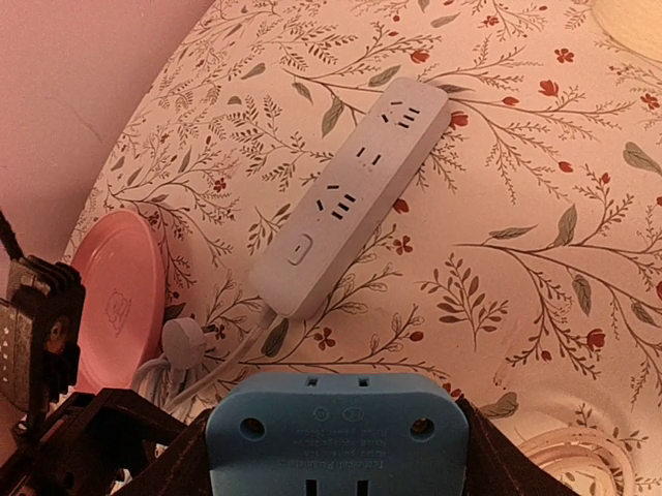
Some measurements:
**Vertically in the image, from the white power strip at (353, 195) to the blue plug adapter: up or down?
A) down B) up**
A)

**At a 10 cm opening, is the white power strip too wide for the gripper fingers?
A) Yes B) No**
B)

**With respect to the camera, is the white power strip moved farther or closer when it's brought to the blue plug adapter?
A) farther B) closer**
B)

